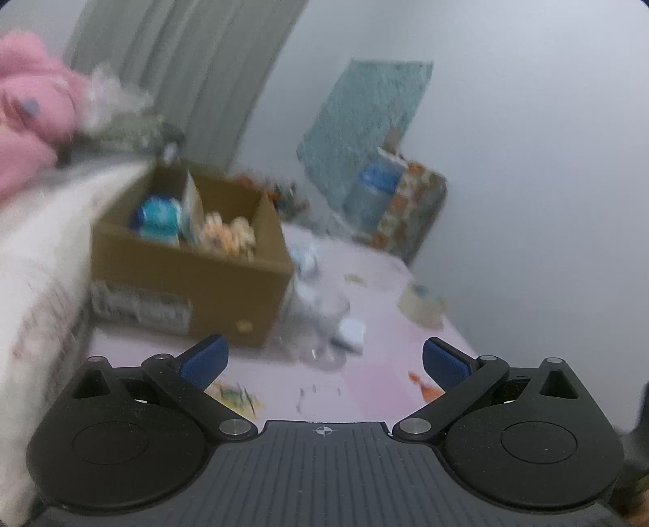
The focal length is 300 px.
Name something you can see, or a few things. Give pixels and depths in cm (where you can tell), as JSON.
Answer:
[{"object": "bed", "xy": [36, 251]}, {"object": "pink-covered desk", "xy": [365, 377], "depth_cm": 37.2}]

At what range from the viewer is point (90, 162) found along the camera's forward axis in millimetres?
396

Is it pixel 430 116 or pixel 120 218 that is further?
pixel 430 116

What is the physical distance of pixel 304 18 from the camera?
204.0cm

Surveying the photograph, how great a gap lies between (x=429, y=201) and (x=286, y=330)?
1.06 meters

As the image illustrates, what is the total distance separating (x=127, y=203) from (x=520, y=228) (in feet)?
3.65

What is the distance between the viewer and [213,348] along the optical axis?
0.12 metres

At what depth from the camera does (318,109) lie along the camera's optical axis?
252.5cm

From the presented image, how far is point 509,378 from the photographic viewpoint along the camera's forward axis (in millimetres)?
79

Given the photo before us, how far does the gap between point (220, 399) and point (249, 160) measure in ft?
8.97

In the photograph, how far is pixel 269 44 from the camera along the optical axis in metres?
2.25

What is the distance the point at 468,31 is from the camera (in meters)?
1.16

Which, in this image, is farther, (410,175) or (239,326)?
(410,175)

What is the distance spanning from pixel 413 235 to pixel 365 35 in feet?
6.76

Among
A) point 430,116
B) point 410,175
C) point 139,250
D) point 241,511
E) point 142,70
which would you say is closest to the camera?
point 241,511

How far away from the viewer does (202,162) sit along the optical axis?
2680mm

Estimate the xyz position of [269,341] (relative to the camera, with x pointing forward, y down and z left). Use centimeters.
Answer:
(35.9, 9.0, 6.9)

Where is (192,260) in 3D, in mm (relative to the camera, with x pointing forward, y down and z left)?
(256, -6, 120)
